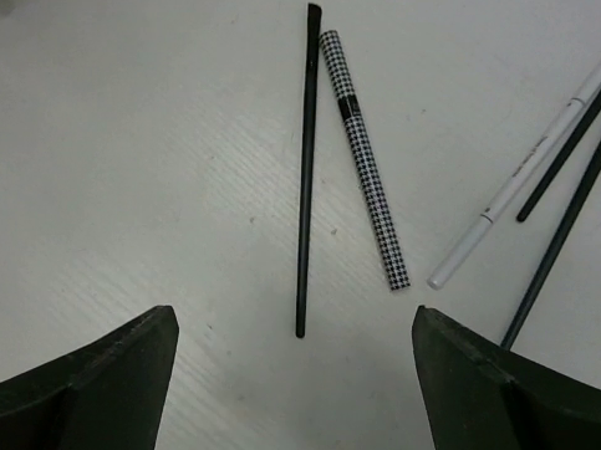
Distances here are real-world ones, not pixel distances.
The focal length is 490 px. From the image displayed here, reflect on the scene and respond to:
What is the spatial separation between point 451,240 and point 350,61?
0.327 ft

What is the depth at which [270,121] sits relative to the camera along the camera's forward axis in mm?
240

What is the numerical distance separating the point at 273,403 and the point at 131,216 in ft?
0.362

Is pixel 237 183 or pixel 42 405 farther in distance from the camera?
pixel 237 183

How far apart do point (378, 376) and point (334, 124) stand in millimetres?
120

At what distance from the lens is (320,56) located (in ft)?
0.802

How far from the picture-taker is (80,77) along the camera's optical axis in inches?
9.63

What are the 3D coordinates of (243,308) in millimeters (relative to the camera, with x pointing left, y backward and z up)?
(27, -226, -39)

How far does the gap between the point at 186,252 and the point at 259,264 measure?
0.116 ft

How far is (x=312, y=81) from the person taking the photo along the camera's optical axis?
0.240 m

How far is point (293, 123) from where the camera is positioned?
0.786 feet

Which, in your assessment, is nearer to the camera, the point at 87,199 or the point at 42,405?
the point at 42,405

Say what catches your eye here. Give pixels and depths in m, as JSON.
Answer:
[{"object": "white pen", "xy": [521, 174], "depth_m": 0.232}, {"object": "thin black brush", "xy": [305, 164], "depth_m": 0.234}, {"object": "checked pencil", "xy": [366, 158], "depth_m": 0.230}]

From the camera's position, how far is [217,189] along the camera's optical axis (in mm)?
235

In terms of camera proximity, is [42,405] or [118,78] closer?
[42,405]

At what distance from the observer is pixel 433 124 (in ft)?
0.783

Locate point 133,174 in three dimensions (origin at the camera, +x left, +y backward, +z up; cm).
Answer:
(8.1, -23.7, 2.4)

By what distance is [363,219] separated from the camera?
23.2 cm
